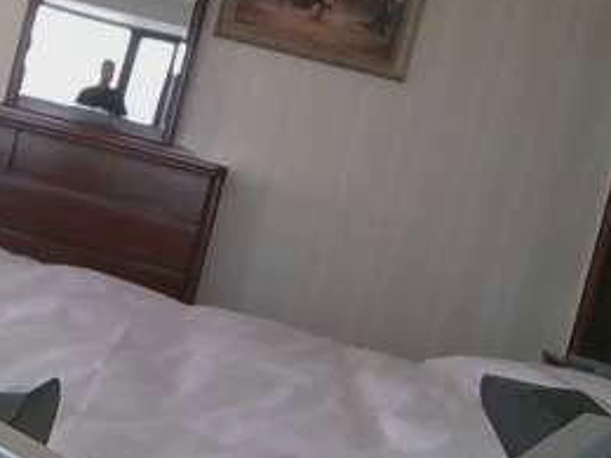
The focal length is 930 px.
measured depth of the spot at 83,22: 3.48 m
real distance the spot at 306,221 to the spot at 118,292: 2.13 m
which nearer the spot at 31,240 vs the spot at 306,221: The spot at 31,240
